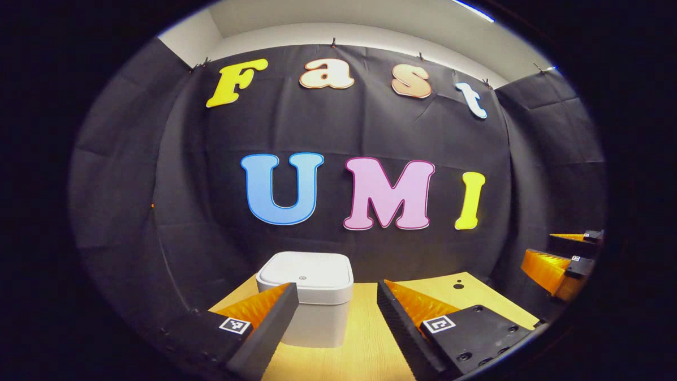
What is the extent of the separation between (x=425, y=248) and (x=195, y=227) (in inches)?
41.75

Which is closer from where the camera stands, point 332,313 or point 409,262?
point 332,313

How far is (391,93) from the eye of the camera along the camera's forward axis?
0.647 meters

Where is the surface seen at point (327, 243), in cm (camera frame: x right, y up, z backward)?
(-4.4, -24.2, -70.6)

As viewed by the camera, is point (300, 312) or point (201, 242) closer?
point (300, 312)

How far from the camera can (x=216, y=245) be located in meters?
0.701

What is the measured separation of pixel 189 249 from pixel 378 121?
1.050 metres

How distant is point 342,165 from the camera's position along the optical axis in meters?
0.670

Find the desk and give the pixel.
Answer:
(361, 358)

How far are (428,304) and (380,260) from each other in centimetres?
69.1

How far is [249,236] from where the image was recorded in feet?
2.307

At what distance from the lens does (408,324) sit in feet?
0.217

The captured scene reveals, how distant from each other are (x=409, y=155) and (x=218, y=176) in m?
0.793

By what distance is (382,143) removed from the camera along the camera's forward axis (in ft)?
2.174

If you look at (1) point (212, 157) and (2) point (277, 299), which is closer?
(2) point (277, 299)

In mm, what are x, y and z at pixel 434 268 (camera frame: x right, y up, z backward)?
(471, -421, -717)

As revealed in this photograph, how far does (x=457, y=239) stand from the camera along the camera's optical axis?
69.0 centimetres

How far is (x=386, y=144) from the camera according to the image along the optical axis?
662 mm
